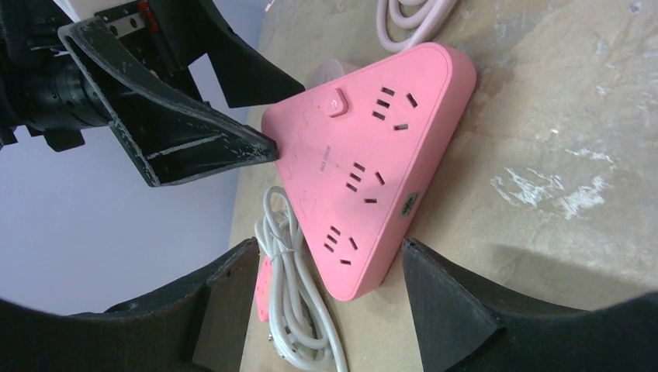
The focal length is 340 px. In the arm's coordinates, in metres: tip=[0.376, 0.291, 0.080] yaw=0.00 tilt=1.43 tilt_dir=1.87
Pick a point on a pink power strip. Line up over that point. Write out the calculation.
Pink power strip: pixel (361, 131)
Going straight down, the gripper lands at: (440, 264)
Error right in the image ~ 0.006 m (measured in the arm's xy plane; from this camera angle, the point appears left of the landing spot)
Error up in the image ~ 0.064 m
Image right, in the arm's axes = (cos(yaw), sin(yaw)) = (cos(0.00), sin(0.00)) = (1.000, 0.000)
Image up, in the arm's axes = (-sin(yaw), cos(yaw)) = (0.000, 1.000)
Move = error right * image right + error up * image up = 0.006 * (1.000, 0.000) + 0.064 * (0.000, 1.000) = (0.006, 0.064) m
Goal = tip + move = (0.376, 0.291) + (0.006, 0.064) = (0.382, 0.355) m
Length of the move = sqrt(0.006**2 + 0.064**2) = 0.064 m
Lined up already (within 0.02 m)? 0.064 >= 0.02, so no
